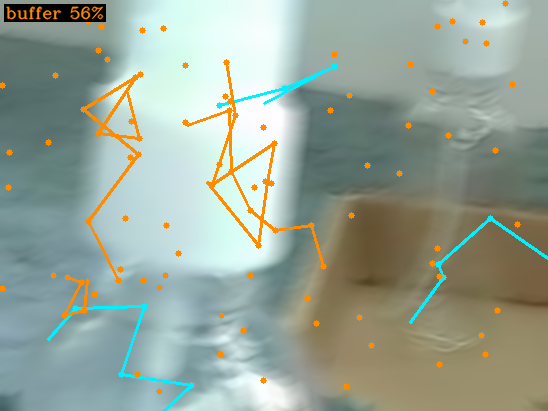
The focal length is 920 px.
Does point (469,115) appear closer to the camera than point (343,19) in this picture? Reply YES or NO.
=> YES.
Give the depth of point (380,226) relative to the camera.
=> 36.0 centimeters.
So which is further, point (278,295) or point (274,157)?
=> Point (278,295).
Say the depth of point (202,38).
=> 9.8 centimeters.
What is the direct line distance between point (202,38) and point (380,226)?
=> 26.8 centimeters.
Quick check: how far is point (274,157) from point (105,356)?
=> 3.1 centimeters.
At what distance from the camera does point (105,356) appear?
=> 10.9 centimeters.
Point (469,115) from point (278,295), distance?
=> 11.3 centimeters.
